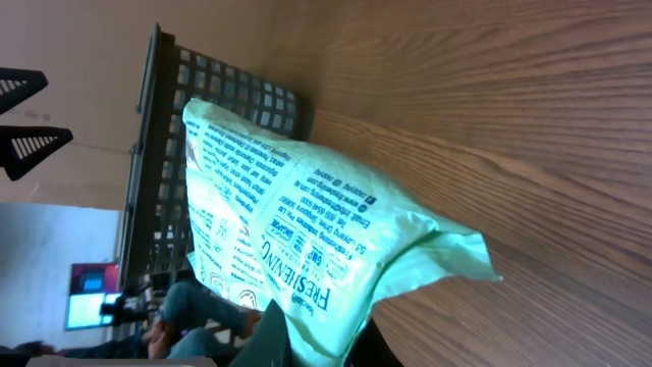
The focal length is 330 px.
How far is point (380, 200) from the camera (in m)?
0.075
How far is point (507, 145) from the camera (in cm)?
30.0
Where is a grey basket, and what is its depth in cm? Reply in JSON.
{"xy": [184, 75], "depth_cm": 46.7}
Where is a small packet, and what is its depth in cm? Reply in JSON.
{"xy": [318, 240], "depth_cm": 7.4}
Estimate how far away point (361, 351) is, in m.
0.059
